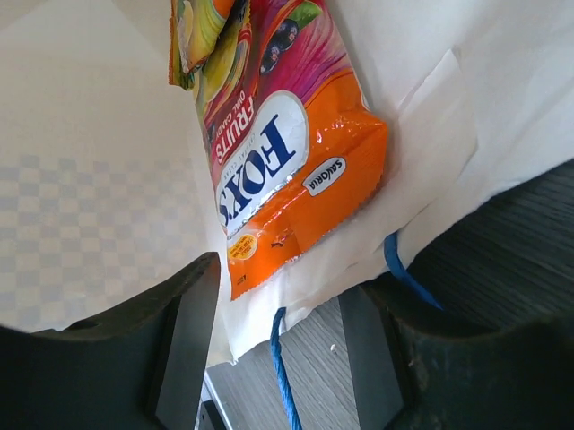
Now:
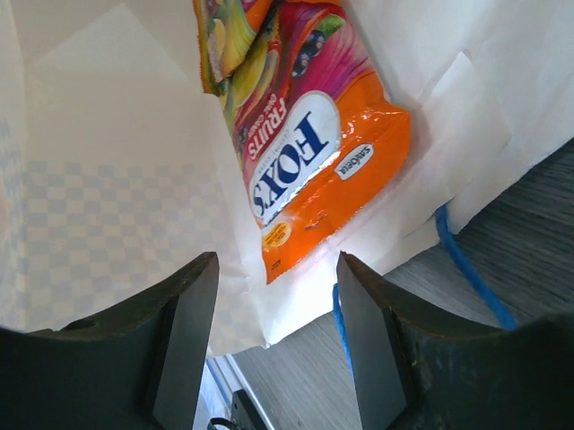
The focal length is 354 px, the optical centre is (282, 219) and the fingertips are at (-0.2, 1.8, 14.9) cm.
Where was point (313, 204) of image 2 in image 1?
[279, 219]
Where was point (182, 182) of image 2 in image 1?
[153, 179]
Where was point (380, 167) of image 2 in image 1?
[354, 185]
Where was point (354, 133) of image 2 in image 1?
[324, 145]
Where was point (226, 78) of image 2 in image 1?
[195, 68]
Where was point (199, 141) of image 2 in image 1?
[175, 134]
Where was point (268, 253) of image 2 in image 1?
[234, 266]
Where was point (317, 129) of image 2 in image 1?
[283, 136]
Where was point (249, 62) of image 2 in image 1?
[220, 51]
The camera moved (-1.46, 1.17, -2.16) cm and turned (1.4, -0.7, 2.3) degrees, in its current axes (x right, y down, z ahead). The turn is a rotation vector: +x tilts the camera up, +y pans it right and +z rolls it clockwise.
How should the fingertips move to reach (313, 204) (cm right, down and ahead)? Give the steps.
Match in image 1: (279, 219)
Lens distortion: small
Corrected for the turn = (279, 219) rotated by (-1.4, 0.7, -2.3) degrees = (283, 228)
Shift in x = 283 - 313 = -30 px
Pixels from centre = 283 - 282 = 1 px
Depth = (focal length * move right - pixels from centre * move ahead) / shift = (354 * (-1.46) - 1 * (-2.16)) / (-30) = (-516.84 - (-2.16)) / (-30) = -514.68 / (-30) = 17.2 cm
Right of the camera = (x - centre x) * depth / focal length = (313 - 282) * 17.2 / 354 = 1.5 cm
Down from the camera = (y - centre y) * depth / focal length = (204 - 219) * 17.2 / 354 = -0.7 cm
From the fingertips = (right, down, depth) - fingertips = (1.5, -0.7, 17.2) - (-0.2, 1.8, 14.9) = (1.7, -2.5, 2.3) cm
Between the fingers? no
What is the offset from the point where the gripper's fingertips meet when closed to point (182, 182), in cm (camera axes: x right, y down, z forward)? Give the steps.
Match in image 1: (153, 179)
Lens distortion: small
Corrected for the turn = (153, 179) rotated by (-1.4, 0.7, -2.3) degrees = (157, 193)
Shift in x = 157 - 182 = -25 px
Pixels from centre = 157 - 282 = -125 px
Depth = (focal length * move right - pixels from centre * move ahead) / shift = (354 * (-1.46) - (-125) * (-2.16)) / (-25) = (-516.84 - 270) / (-25) = -786.84 / (-25) = 31.5 cm
Right of the camera = (x - centre x) * depth / focal length = (182 - 282) * 31.5 / 354 = -8.9 cm
Down from the camera = (y - centre y) * depth / focal length = (182 - 219) * 31.5 / 354 = -3.3 cm
From the fingertips = (right, down, depth) - fingertips = (-8.9, -3.3, 31.5) - (-0.2, 1.8, 14.9) = (-8.7, -5.1, 16.6) cm
Between the fingers? no
